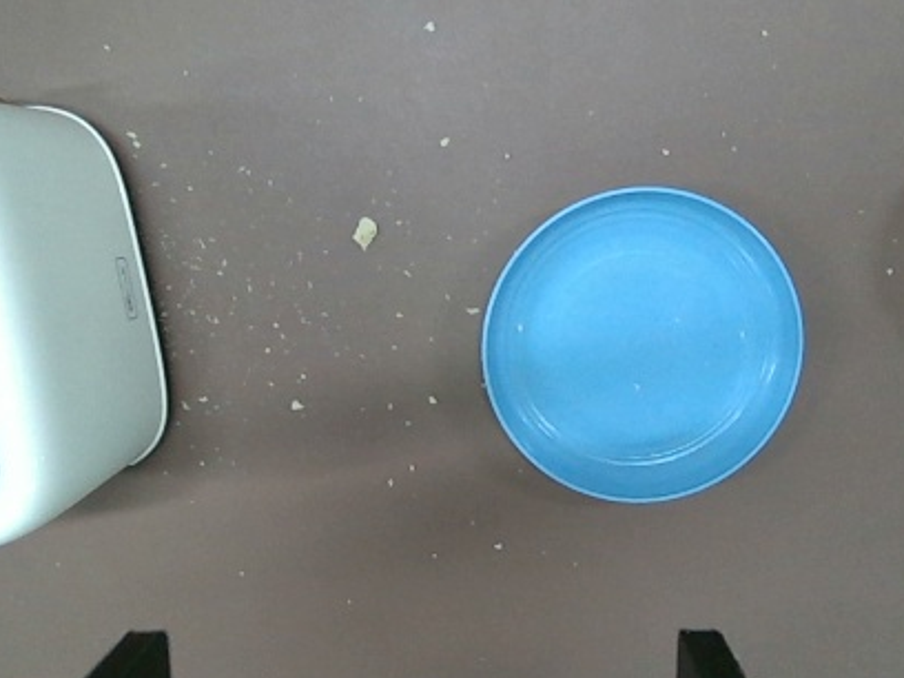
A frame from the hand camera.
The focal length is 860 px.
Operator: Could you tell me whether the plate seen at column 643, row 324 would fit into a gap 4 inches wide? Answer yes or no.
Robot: No.
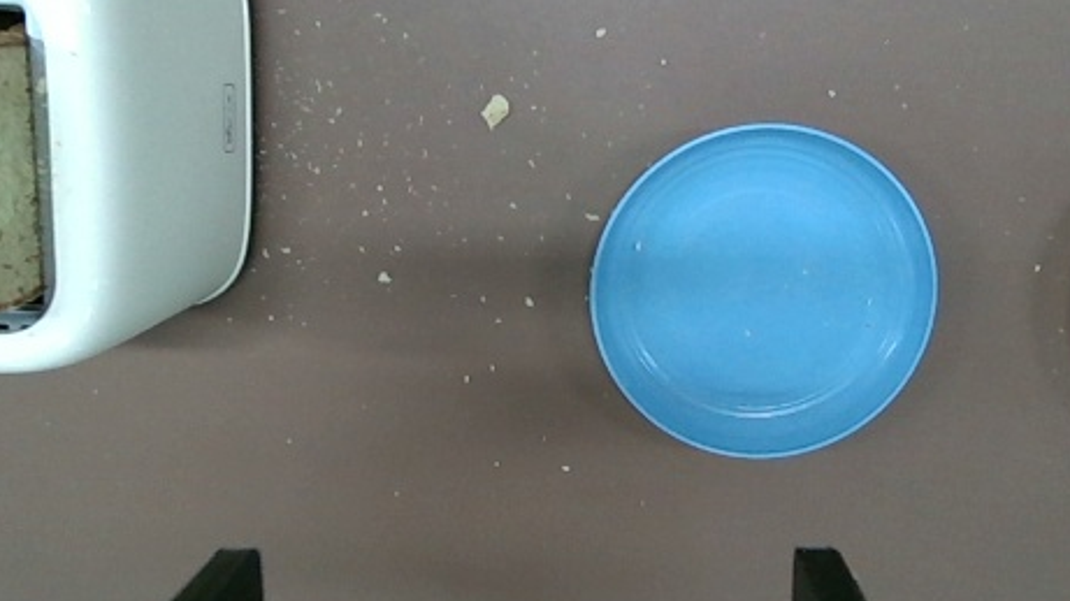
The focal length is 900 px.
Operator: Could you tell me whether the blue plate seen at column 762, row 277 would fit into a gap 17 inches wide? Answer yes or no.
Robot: Yes.
